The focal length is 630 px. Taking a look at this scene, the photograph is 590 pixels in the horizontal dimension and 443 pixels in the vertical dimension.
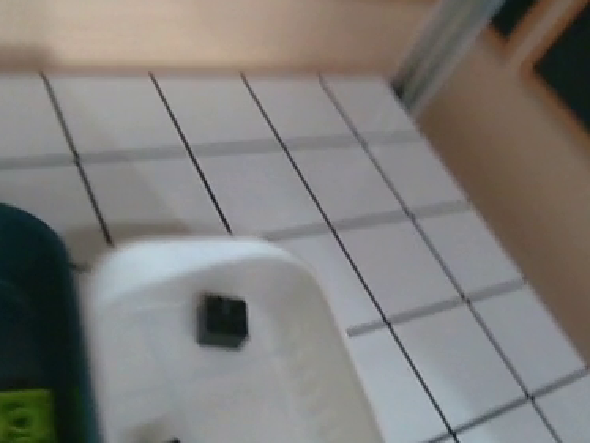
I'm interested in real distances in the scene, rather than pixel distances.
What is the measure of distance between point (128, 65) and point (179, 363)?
1.001ft

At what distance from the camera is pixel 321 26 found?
661 mm

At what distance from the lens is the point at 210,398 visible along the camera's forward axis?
15.84 inches

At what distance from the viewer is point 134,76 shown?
22.76 inches

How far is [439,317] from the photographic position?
21.49 inches

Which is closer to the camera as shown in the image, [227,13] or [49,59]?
[49,59]

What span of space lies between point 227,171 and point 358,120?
0.649ft

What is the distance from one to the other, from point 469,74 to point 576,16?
13.2cm

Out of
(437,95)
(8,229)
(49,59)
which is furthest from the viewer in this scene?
(437,95)

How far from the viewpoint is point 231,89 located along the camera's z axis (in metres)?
0.627

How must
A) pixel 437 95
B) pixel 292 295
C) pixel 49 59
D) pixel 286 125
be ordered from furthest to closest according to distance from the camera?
pixel 437 95 → pixel 286 125 → pixel 49 59 → pixel 292 295

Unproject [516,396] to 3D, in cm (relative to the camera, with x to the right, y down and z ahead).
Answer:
(18.7, 14.8, 52.5)

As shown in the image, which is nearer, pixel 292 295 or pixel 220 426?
pixel 220 426

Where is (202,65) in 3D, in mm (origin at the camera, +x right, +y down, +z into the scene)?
(-92, -154, 625)

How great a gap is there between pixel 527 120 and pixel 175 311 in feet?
1.493

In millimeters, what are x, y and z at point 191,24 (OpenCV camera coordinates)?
(-95, -180, 579)

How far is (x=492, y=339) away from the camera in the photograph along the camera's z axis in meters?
0.557

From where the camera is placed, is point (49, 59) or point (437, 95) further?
point (437, 95)

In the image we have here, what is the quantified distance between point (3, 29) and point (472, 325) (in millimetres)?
464

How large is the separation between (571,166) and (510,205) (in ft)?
0.263

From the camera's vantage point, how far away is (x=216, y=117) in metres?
0.590

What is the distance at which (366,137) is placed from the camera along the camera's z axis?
2.203 ft

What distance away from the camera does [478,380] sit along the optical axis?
1.696 ft
